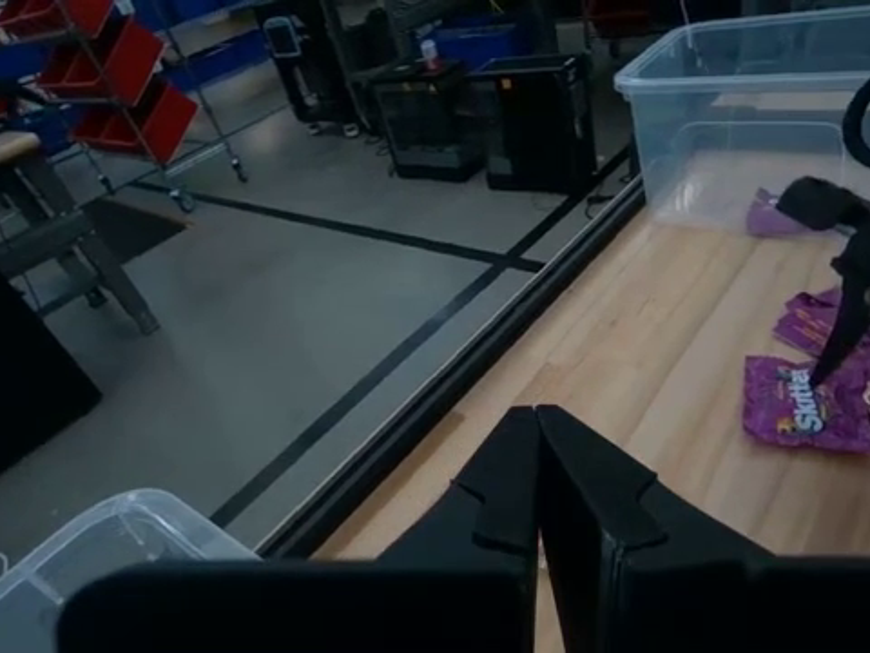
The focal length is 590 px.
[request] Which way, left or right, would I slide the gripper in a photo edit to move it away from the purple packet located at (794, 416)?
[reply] Left
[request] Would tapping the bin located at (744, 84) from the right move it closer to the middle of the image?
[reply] Yes
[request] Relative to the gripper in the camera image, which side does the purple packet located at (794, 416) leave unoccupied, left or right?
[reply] Left
